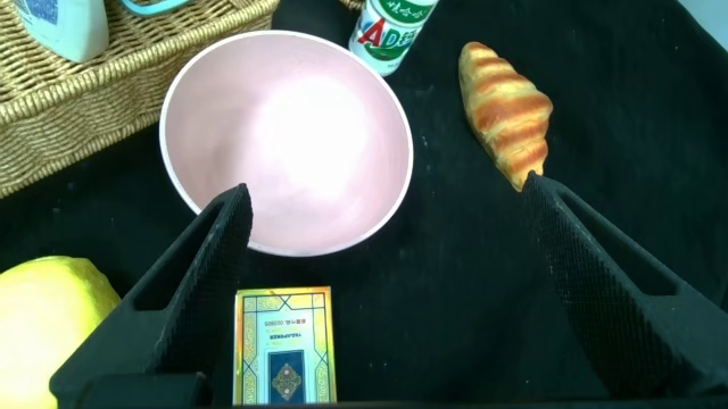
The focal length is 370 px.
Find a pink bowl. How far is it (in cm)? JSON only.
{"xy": [284, 123], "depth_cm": 27.9}
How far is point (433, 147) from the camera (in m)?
0.333
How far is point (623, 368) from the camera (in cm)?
7.5
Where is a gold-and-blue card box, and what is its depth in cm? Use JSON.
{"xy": [284, 336], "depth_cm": 22.6}
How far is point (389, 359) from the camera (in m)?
0.255
